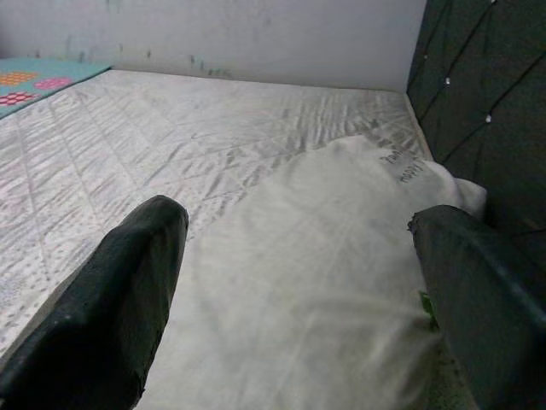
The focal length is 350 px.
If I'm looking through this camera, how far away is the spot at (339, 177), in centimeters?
49.2

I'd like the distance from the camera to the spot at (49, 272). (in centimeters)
53.4

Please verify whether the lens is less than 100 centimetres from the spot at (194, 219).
Yes.

